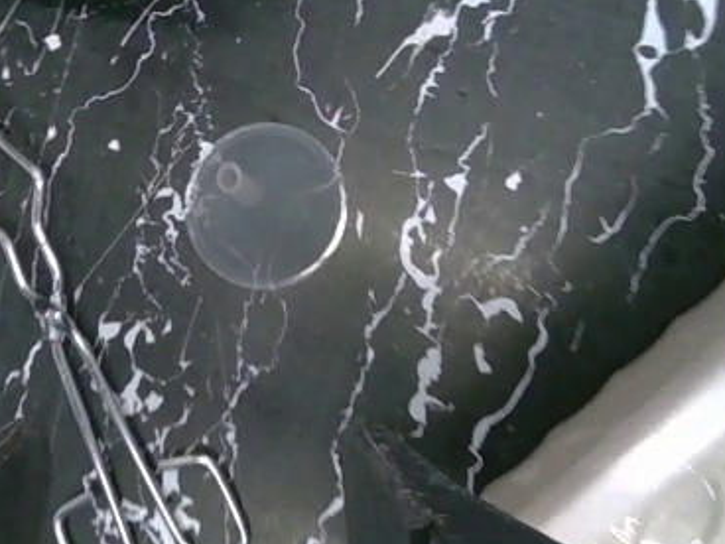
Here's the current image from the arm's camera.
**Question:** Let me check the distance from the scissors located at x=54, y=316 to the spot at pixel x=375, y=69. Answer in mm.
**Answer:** Somewhere around 159 millimetres.

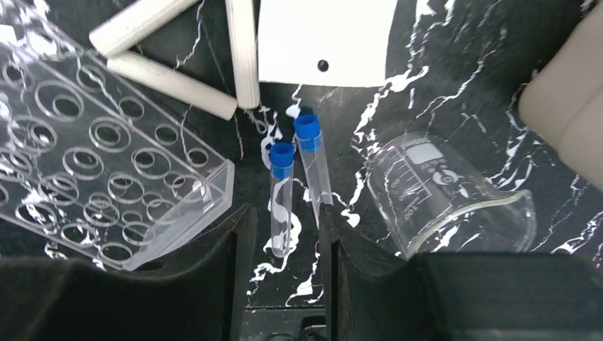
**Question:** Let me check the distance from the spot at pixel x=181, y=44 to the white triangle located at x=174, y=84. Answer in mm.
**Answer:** Somewhere around 18 millimetres.

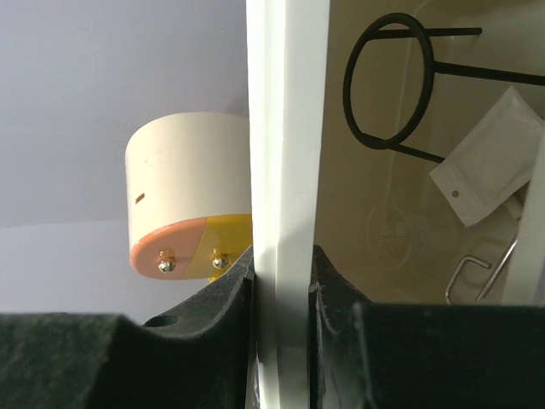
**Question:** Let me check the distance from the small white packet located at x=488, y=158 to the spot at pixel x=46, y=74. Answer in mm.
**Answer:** Somewhere around 565 millimetres.

